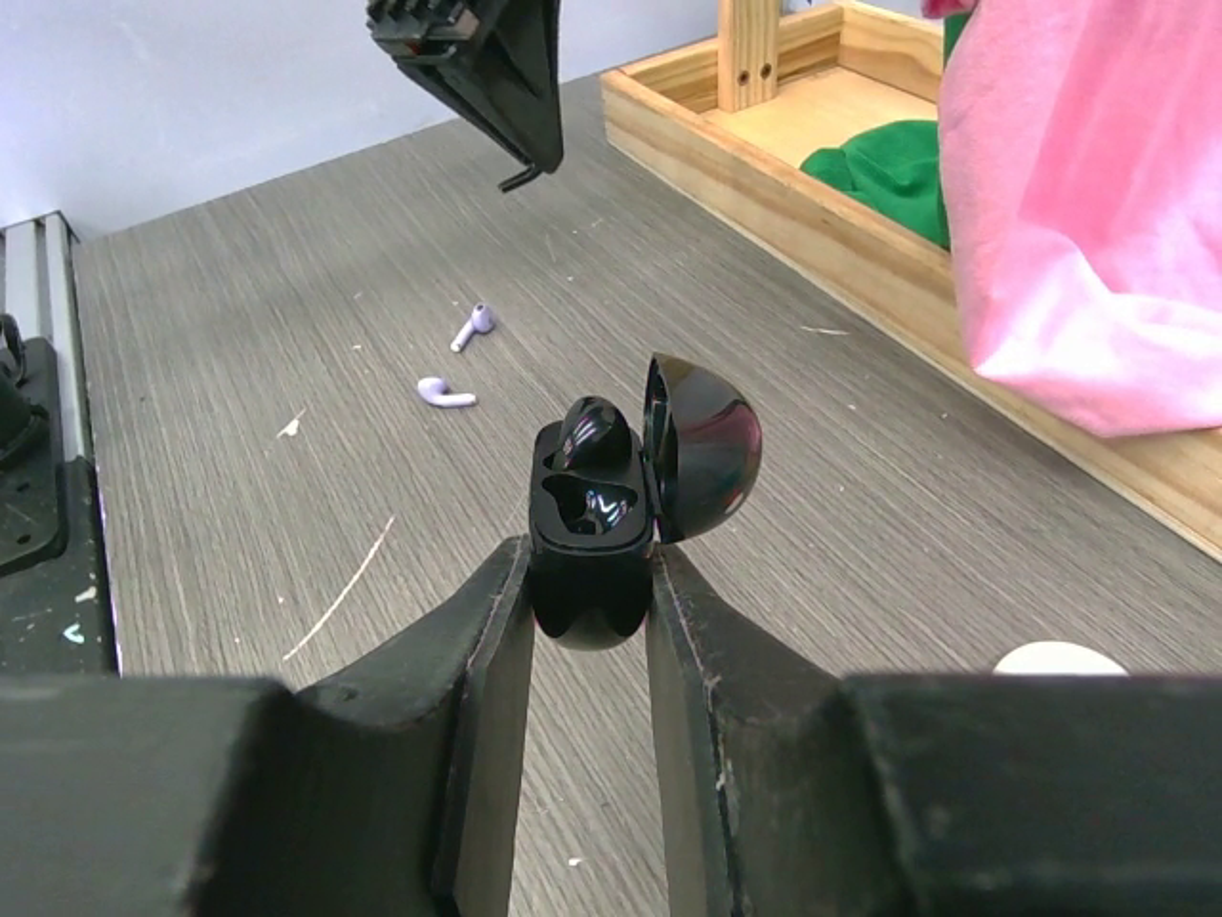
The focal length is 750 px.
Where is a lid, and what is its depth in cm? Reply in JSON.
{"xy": [701, 438], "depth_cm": 11.7}
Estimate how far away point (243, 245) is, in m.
0.543
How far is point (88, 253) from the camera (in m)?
0.563
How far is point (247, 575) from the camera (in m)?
0.334
